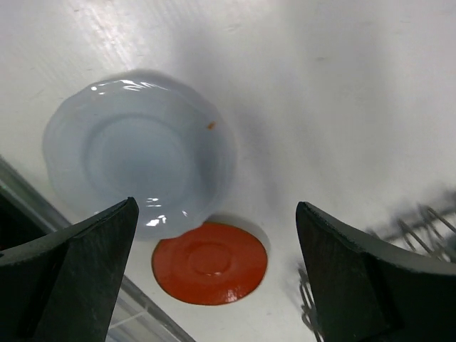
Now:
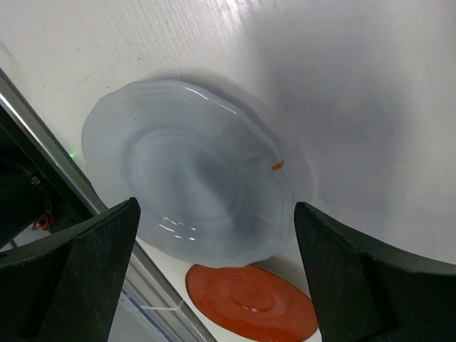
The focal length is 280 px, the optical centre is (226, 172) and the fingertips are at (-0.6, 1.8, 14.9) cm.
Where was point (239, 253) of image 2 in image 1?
[195, 214]
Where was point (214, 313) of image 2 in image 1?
[182, 291]
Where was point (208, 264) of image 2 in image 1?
[171, 235]
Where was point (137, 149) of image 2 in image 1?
[97, 143]
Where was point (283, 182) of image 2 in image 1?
[218, 137]
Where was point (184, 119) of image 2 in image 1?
[135, 105]
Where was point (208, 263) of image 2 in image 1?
[171, 234]
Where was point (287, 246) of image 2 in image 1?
[230, 192]
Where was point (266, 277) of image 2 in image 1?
[220, 230]
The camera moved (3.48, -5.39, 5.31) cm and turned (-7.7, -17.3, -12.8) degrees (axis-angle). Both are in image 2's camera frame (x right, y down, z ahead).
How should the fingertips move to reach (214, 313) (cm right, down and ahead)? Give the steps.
Match in image 1: (182, 291)
Lens distortion: small
With the camera's turn undone = (182, 291) rotated by (7.7, 17.3, 12.8) degrees = (247, 245)
Shift in y = 245 - 313 = -68 px
Pixels from centre = 245 - 172 = 73 px
Depth = (focal length × move down - pixels from centre × move ahead) / shift = (280 × (-5.39) - 73 × 5.31) / (-68) = (-1509.2 - 387.63) / (-68) = -1896.83 / (-68) = 27.9 cm
Right of the camera = (x - centre x) × depth / focal length = (214 - 226) × 27.9 / 280 = -1.2 cm
Down from the camera = (y - centre y) × depth / focal length = (313 - 172) × 27.9 / 280 = 14.0 cm
Offset = (right, down, depth) - fingertips = (-1.2, 14.0, 27.9) - (-0.6, 1.8, 14.9) = (-0.6, 12.2, 13.0) cm
Between the fingers? no
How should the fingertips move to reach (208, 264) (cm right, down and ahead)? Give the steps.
Match in image 1: (171, 235)
Lens distortion: small
With the camera's turn undone = (171, 235) rotated by (7.7, 17.3, 12.8) degrees = (248, 192)
Shift in y = 192 - 264 = -72 px
Pixels from centre = 192 - 172 = 20 px
Depth = (focal length × move down - pixels from centre × move ahead) / shift = (280 × (-5.39) - 20 × 5.31) / (-72) = (-1509.2 - 106.2) / (-72) = -1615.4 / (-72) = 22.4 cm
Right of the camera = (x - centre x) × depth / focal length = (208 - 226) × 22.4 / 280 = -1.4 cm
Down from the camera = (y - centre y) × depth / focal length = (264 - 172) × 22.4 / 280 = 7.4 cm
Offset = (right, down, depth) - fingertips = (-1.4, 7.4, 22.4) - (-0.6, 1.8, 14.9) = (-0.8, 5.6, 7.5) cm
Between the fingers? no
